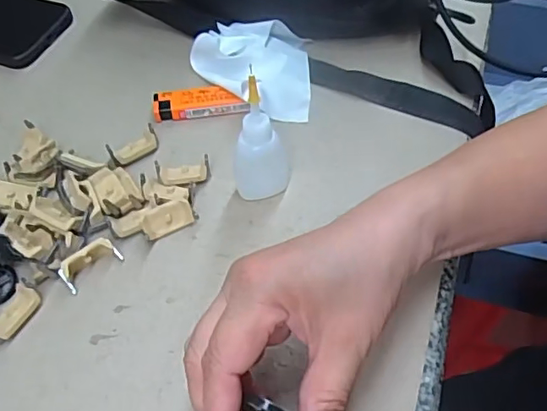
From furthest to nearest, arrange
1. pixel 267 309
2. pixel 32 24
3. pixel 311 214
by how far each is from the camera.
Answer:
pixel 32 24 → pixel 311 214 → pixel 267 309

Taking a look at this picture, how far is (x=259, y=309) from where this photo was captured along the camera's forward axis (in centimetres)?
21.7

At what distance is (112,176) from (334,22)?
0.213m

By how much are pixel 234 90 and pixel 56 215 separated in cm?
15.5

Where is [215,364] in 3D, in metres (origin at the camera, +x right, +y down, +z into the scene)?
(-0.023, 0.064, 0.217)

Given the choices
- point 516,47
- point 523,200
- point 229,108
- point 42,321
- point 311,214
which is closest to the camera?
point 523,200

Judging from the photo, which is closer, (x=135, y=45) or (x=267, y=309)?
(x=267, y=309)

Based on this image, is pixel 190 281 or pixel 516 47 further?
pixel 516 47

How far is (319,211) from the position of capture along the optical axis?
1.175 ft

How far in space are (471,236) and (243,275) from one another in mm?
129

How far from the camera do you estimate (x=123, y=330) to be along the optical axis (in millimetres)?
311

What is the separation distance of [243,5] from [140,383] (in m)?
0.293

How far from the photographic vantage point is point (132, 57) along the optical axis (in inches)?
18.16

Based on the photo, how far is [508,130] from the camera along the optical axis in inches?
12.37

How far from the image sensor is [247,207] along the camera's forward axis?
359mm

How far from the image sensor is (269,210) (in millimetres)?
358

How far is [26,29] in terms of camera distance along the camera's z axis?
51.5 cm

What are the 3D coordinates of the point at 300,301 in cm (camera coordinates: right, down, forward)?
(1.1, 3.9, 22.3)

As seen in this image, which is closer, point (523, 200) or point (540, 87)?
point (523, 200)

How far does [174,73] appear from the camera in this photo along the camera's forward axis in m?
0.454

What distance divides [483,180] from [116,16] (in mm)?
355

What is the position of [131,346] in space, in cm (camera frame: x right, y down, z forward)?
(-8.0, 7.9, 30.6)

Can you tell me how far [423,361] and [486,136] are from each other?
0.438ft
